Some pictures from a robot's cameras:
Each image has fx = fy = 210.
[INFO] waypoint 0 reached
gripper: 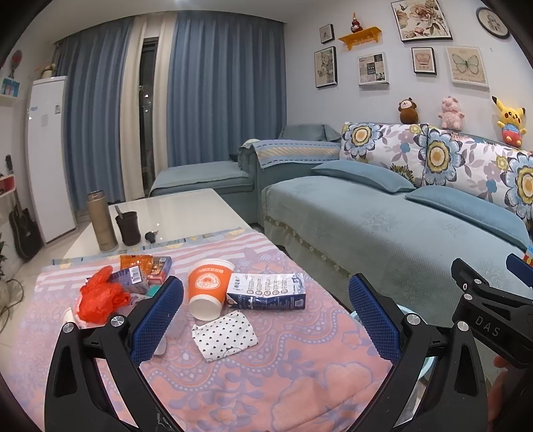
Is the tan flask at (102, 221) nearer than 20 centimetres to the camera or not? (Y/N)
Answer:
N
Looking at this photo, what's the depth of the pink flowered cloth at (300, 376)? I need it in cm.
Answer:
20.3 centimetres from the camera.
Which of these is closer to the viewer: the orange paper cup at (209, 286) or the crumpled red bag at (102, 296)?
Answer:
The crumpled red bag.
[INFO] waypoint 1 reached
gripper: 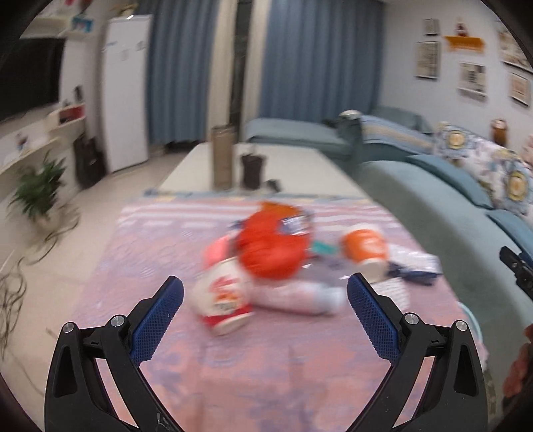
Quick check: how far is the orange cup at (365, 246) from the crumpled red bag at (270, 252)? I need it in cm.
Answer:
About 19.3 centimetres.
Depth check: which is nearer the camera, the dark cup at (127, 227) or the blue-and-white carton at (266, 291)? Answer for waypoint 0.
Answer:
That would be the blue-and-white carton.
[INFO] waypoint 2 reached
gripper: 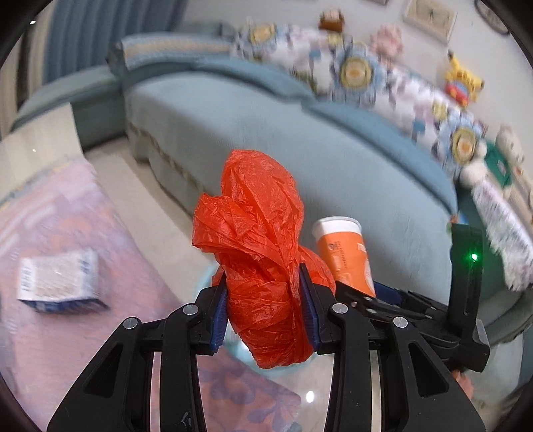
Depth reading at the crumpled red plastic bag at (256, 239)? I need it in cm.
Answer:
Roughly 9.5 centimetres.
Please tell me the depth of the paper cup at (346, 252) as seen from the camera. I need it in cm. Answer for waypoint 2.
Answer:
Roughly 19.2 centimetres.
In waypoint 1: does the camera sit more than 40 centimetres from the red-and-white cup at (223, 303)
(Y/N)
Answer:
N
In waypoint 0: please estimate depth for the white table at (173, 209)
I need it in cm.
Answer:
Around 84.6 centimetres.
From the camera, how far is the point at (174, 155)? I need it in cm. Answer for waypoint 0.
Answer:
It's about 207.7 centimetres away.
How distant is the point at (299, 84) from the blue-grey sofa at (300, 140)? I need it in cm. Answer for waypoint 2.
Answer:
49.0 centimetres or so.
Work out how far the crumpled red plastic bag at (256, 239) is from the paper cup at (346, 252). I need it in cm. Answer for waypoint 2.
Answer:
I get 13.1 centimetres.
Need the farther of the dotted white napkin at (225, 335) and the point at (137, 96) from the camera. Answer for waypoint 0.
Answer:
The farther one is the point at (137, 96).
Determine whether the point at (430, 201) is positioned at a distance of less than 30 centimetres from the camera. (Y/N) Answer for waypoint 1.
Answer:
N
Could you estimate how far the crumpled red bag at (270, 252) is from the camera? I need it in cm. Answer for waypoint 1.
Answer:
Roughly 24.0 centimetres.
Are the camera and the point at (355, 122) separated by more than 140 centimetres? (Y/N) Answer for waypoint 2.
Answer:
N
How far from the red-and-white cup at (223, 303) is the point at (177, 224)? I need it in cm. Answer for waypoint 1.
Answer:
Straight line: 26.4 centimetres.
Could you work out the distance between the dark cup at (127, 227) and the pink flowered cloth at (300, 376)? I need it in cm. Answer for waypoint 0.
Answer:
Somewhere around 58.2 centimetres.
